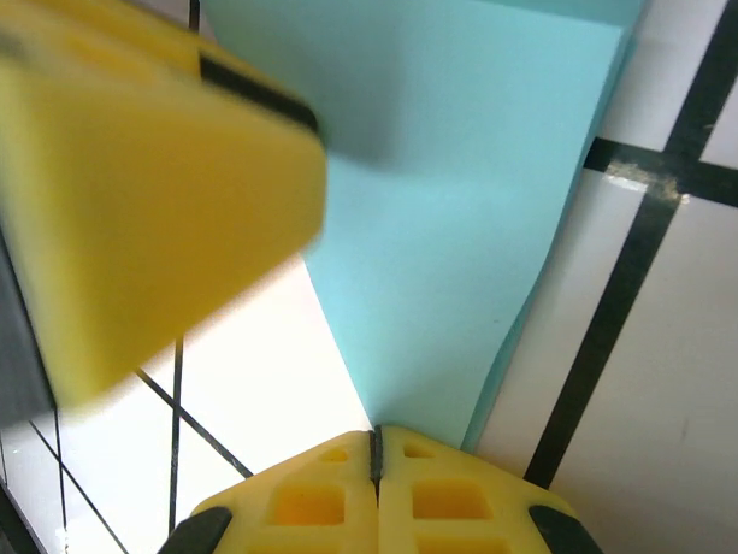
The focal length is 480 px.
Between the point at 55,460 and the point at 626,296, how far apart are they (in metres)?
0.278

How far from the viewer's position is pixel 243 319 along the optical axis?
0.115 meters

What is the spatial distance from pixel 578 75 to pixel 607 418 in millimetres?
46

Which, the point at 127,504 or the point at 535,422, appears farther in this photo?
the point at 127,504

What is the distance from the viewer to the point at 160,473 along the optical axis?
0.535ft

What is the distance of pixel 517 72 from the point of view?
2.47 inches

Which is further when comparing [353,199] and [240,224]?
[353,199]

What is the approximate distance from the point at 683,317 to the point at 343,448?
55mm

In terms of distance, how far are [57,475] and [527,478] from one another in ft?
0.861

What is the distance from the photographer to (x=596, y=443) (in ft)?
0.224

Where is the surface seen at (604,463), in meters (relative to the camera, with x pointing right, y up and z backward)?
(0.034, -0.027, -0.068)

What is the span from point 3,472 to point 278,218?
0.387 metres

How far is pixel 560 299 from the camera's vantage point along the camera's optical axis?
6.8 centimetres

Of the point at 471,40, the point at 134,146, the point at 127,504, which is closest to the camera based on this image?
the point at 134,146

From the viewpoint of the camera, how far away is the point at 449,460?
75 mm

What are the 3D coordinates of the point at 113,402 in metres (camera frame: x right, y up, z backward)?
(-0.096, -0.047, -0.177)

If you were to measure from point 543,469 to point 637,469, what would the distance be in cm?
1.4

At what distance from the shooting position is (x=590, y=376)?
67mm

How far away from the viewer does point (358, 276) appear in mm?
87

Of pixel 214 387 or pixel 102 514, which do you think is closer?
pixel 214 387

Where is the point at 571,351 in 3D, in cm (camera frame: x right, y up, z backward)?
(2.9, -1.1, -6.8)

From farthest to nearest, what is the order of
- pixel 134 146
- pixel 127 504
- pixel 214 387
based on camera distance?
1. pixel 127 504
2. pixel 214 387
3. pixel 134 146

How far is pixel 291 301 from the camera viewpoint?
103mm
